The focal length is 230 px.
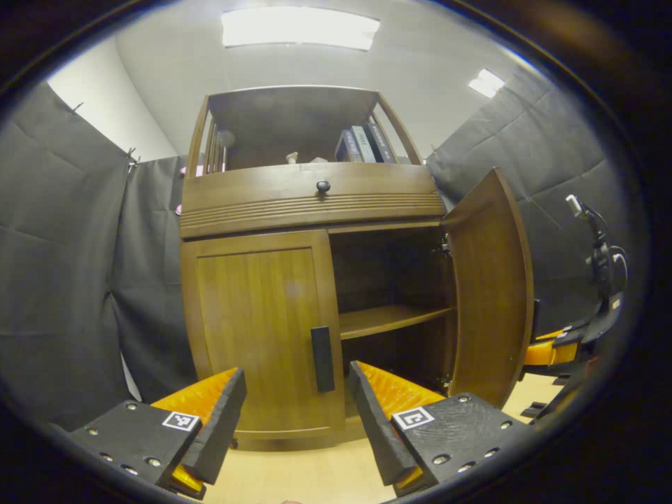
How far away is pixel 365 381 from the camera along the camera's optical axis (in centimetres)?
10.2

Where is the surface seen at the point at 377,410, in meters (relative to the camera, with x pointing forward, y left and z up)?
(0.074, -0.023, -0.077)

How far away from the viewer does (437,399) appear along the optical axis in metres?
0.076

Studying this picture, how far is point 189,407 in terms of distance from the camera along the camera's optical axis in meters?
0.059

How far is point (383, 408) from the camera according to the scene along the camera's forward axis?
0.246 feet

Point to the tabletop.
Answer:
[295,476]

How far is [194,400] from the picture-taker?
0.066 metres

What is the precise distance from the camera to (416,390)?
88 millimetres

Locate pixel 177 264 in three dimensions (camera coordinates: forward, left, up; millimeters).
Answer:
(540, 464, -43)

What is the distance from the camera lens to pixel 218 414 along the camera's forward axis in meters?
0.063

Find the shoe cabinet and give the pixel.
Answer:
(309, 280)

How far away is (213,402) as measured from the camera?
0.070 meters
